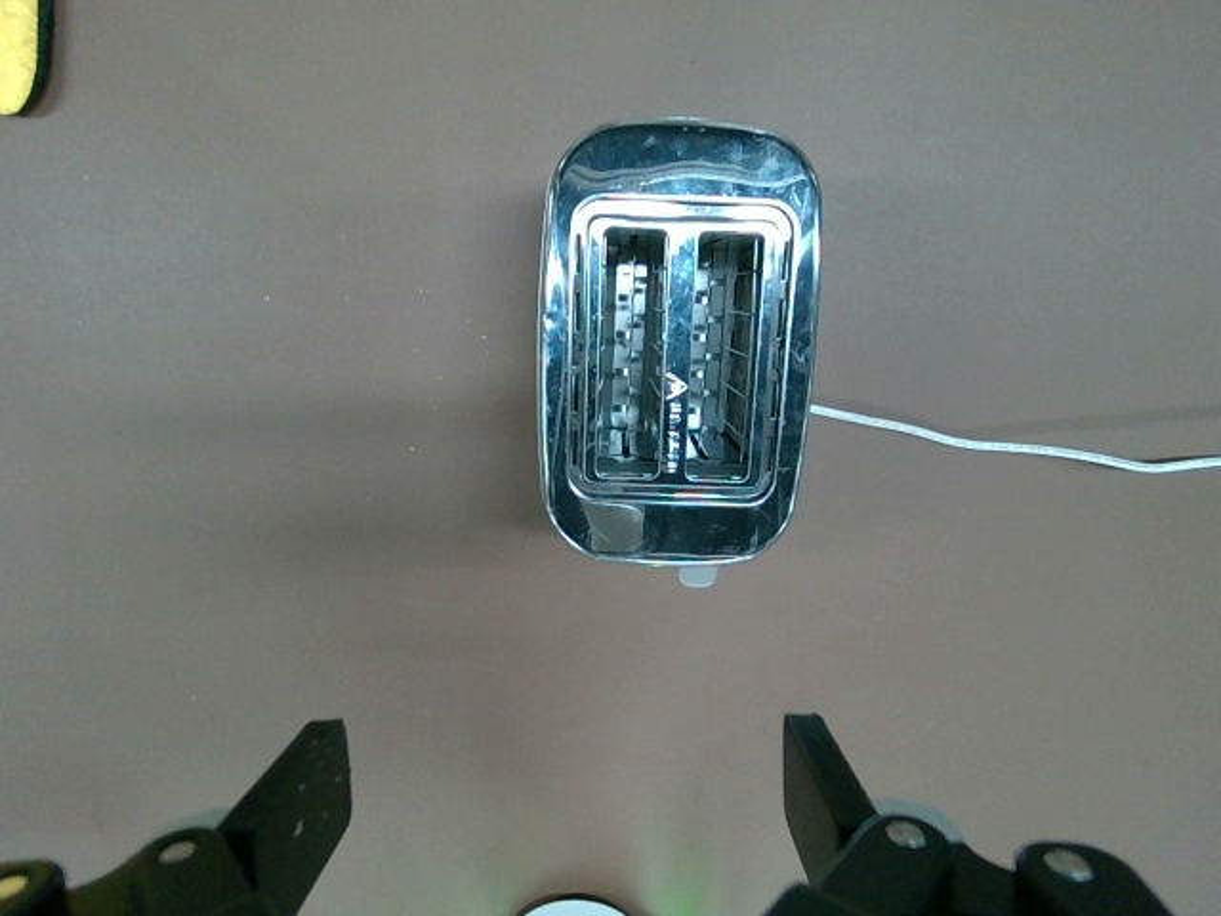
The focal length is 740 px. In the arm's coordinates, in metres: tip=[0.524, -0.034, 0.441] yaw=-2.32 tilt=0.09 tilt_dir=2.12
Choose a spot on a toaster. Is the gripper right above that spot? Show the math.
Toaster: at (682, 342)
Where the gripper would land: (603, 465)
Gap right in the image ≈ 0.044 m
Gap up in the image ≈ 0.073 m
Image right, in the arm's axes = (cos(yaw), sin(yaw)) = (cos(-2.32), sin(-2.32)) = (-0.681, -0.732)
Image up, in the arm's axes = (-sin(yaw), cos(yaw)) = (0.732, -0.681)
Move = gap right * image right + gap up * image up = 0.044 * (-0.681, -0.732) + 0.073 * (0.732, -0.681) = (0.023, -0.082) m
New position = tip + move = (0.524, -0.034) + (0.023, -0.082) = (0.547, -0.116) m
Length of the move = sqrt(0.023^2 + (-0.082)^2) = 0.085 m
Lined up (within 0.02 m)? 0.085 >= 0.02, so no
